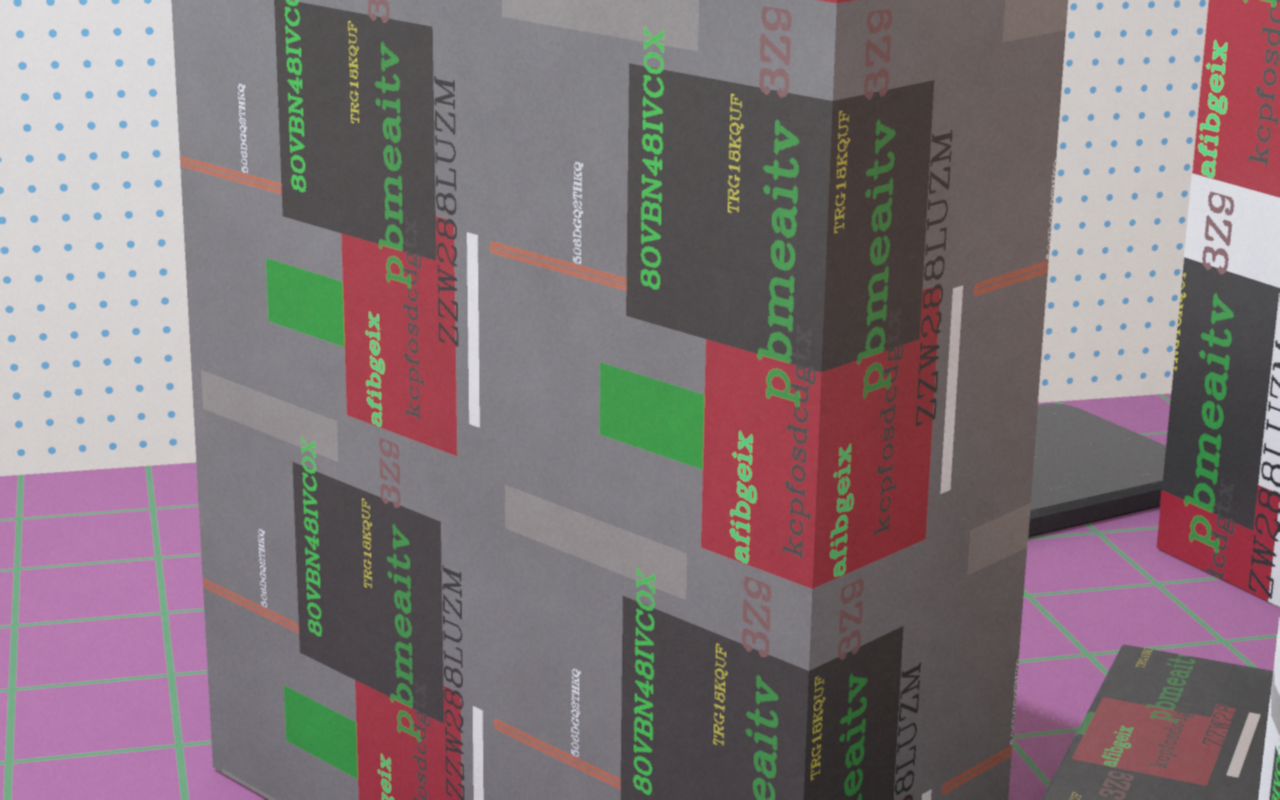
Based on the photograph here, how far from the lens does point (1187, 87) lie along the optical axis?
1077 millimetres

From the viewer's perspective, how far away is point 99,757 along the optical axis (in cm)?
50.3

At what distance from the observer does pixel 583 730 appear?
15.90 inches

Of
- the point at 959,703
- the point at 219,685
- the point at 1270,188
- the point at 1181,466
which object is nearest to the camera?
the point at 959,703

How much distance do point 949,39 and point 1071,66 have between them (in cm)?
73.5

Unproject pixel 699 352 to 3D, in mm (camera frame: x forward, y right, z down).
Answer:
(362, 10, -8)

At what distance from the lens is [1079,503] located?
2.102ft

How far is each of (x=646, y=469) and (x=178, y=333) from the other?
25.73 inches

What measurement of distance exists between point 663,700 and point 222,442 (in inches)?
5.05

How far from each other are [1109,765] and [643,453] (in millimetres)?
118

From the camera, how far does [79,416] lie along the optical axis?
0.996 m

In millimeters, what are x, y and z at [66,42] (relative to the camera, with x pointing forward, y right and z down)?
(943, -244, -152)

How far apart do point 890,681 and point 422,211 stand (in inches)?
4.67

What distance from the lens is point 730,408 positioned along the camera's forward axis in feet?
1.179

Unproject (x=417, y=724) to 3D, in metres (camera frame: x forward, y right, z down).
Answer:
(0.439, -0.044, 0.064)

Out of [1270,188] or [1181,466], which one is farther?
[1181,466]

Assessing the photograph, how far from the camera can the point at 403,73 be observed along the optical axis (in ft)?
1.305

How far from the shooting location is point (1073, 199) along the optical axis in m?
1.081

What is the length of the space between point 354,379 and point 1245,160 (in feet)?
0.867

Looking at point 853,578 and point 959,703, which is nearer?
point 853,578

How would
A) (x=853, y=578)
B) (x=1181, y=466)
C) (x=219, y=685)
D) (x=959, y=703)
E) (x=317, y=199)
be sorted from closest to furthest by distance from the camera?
(x=853, y=578)
(x=959, y=703)
(x=317, y=199)
(x=219, y=685)
(x=1181, y=466)

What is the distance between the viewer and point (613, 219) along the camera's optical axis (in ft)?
1.209
